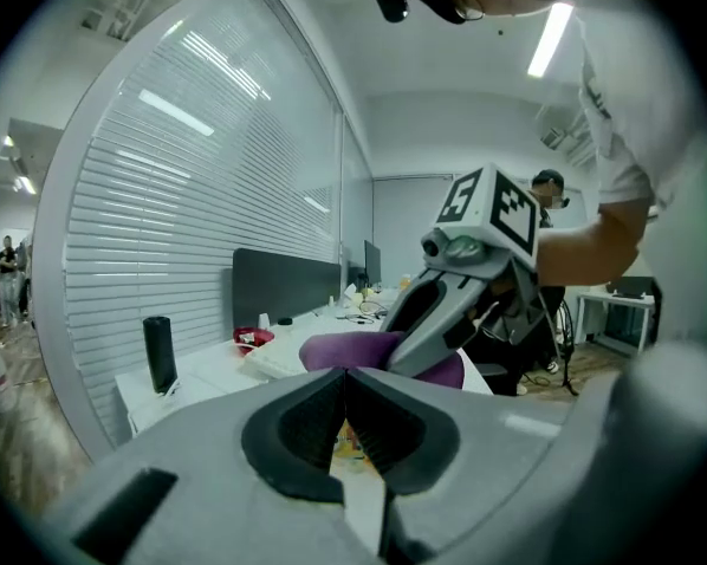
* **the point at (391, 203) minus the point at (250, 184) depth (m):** 1.896
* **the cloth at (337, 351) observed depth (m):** 0.122
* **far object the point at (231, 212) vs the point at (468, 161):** point at (468, 161)
